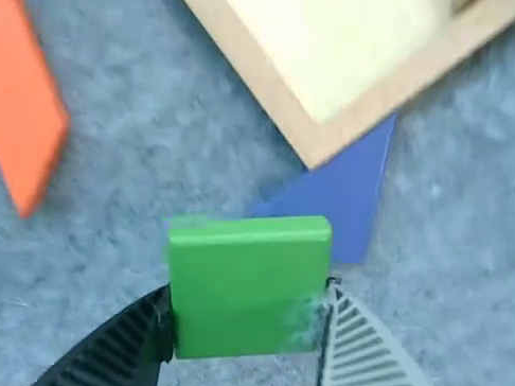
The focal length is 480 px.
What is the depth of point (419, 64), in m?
0.14
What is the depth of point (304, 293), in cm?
11.8
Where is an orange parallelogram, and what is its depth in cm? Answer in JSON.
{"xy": [12, 102], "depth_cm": 15.4}
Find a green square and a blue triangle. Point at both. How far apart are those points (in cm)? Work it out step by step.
Green square: at (249, 284), depth ≈ 11.7 cm
Blue triangle: at (334, 192), depth ≈ 15.5 cm
Gap in the image plane ≈ 4.0 cm
Depth gap = 15.5 - 11.7 = 3.8 cm
Total distance = √(gap in the image plane² + depth gap²) = √(4.0² + 3.8²) = 5.5 cm
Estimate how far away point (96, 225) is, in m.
0.17
